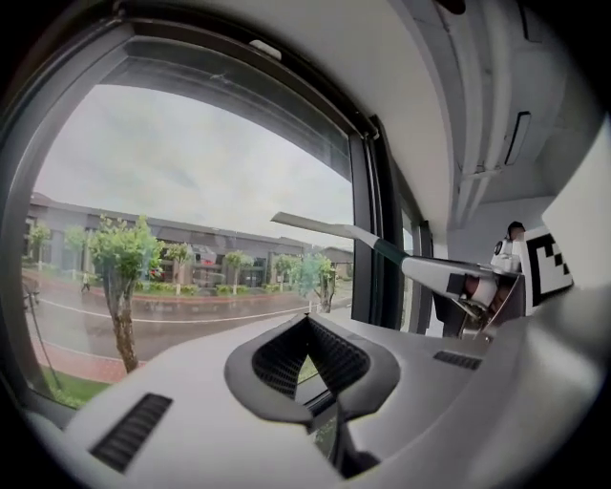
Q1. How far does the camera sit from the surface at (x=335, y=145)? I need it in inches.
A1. About 16.2 in.

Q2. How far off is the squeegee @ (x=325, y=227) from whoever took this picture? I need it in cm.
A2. About 24.4 cm.

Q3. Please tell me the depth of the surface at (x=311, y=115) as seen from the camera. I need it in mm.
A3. About 348 mm.

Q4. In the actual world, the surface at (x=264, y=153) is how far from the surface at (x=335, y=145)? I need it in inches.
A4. About 10.5 in.

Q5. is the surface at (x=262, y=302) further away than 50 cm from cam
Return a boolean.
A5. False

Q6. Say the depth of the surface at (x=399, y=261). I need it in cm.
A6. About 16.7 cm.

